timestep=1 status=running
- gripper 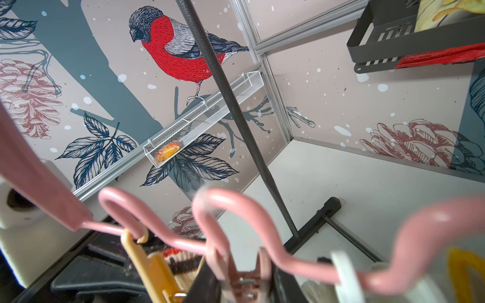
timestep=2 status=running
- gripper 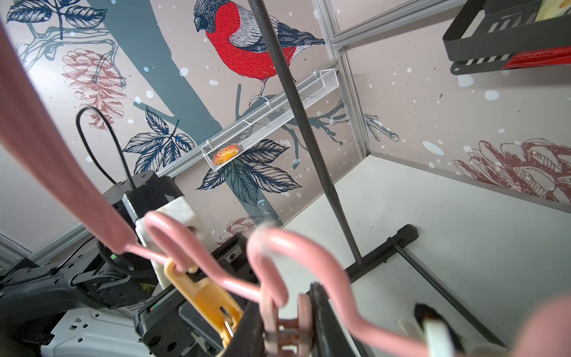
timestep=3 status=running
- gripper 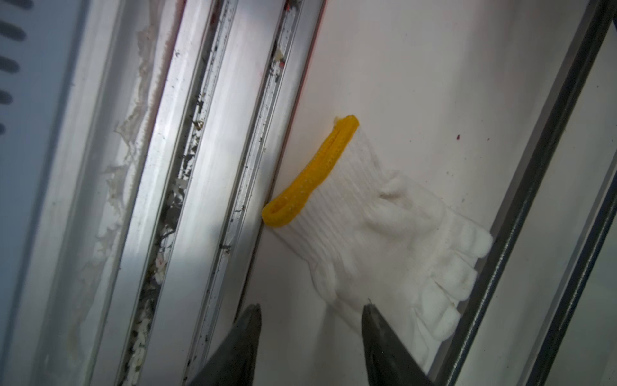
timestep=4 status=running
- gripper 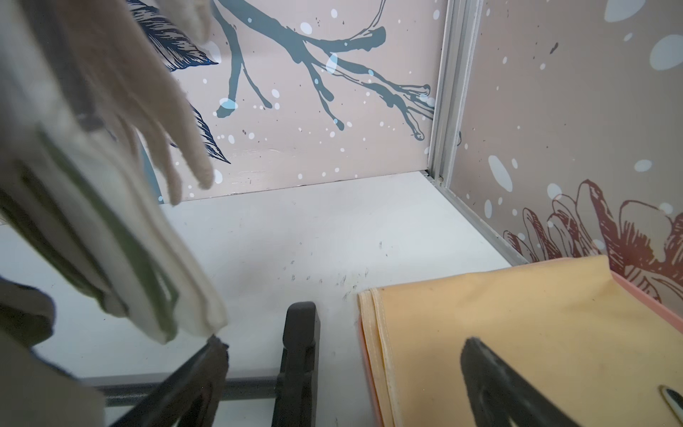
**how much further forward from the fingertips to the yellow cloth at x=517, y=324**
8.2 centimeters

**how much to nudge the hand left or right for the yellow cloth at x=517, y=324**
right 14.8 centimeters

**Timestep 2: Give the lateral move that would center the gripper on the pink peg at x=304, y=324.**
right 0.7 centimeters

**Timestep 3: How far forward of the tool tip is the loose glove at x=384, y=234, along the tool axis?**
6.1 centimeters

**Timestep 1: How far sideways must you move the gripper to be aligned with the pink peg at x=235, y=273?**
left 0.4 centimeters

